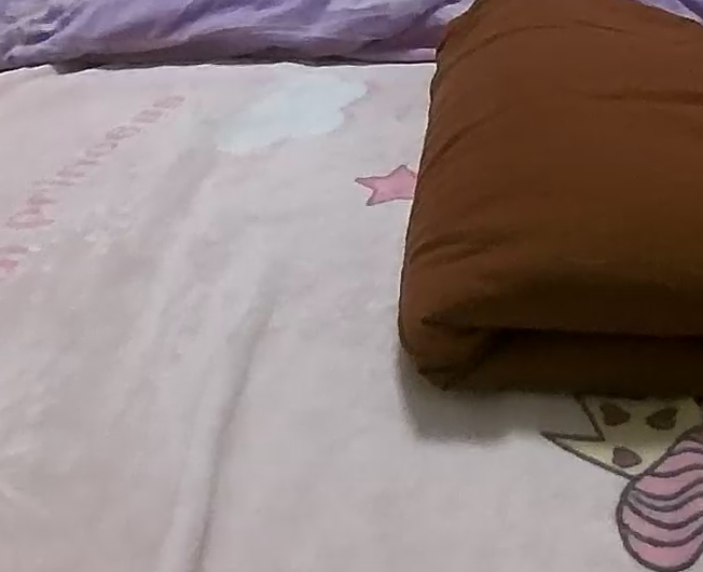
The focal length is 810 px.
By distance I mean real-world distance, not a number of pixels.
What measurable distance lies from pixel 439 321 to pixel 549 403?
62mm

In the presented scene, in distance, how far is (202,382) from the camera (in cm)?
33.5

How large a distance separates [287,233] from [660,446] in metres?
0.228

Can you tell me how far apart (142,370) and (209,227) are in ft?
0.394

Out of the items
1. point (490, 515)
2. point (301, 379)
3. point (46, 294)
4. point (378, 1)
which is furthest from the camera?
point (378, 1)

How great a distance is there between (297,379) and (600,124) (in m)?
0.170

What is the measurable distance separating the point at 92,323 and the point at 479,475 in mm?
201

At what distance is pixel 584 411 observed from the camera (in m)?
0.314

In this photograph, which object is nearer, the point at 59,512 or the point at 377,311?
the point at 59,512

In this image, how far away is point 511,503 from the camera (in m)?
0.277

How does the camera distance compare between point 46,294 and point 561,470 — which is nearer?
point 561,470

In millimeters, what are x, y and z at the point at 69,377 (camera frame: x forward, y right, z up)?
(341, -128, -35)

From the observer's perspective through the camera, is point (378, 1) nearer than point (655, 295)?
No

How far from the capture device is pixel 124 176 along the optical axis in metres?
0.501

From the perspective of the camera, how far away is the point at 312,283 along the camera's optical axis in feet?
1.297

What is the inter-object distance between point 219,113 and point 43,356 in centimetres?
27.5

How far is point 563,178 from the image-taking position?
1.026 ft

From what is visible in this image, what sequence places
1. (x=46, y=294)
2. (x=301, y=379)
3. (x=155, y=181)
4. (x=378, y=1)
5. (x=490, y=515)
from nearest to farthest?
(x=490, y=515) < (x=301, y=379) < (x=46, y=294) < (x=155, y=181) < (x=378, y=1)

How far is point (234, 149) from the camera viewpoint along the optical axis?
525 mm

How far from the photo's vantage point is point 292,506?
0.918 feet

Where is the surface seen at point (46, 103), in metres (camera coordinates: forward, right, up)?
(0.644, -0.269, 0.161)

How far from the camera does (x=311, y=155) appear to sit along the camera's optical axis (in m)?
0.513

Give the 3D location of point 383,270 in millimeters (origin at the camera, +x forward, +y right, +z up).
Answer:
(402, 16, 8)
